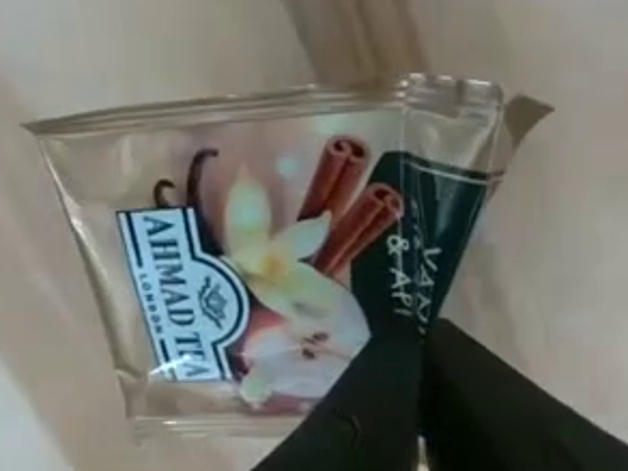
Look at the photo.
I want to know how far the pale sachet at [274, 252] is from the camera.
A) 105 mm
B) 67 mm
A

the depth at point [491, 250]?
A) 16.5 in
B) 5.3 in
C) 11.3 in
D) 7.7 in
B

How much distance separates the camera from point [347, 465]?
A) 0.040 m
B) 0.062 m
B

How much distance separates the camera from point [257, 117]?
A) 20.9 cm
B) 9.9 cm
B

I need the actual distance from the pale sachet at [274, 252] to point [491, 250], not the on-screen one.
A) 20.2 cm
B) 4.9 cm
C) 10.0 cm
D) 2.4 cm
B

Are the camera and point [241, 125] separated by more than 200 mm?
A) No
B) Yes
A

